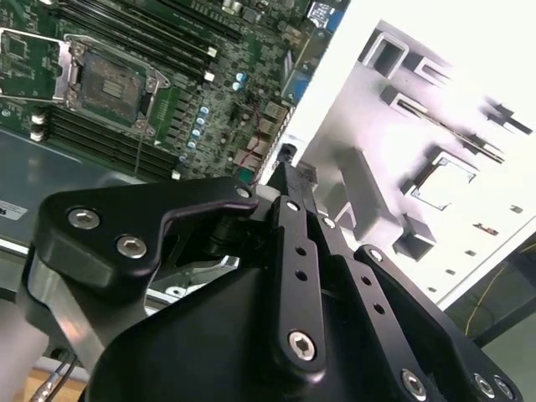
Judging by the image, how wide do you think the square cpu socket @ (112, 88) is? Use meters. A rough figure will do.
0.06
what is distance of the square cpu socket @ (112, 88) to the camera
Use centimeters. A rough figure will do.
33
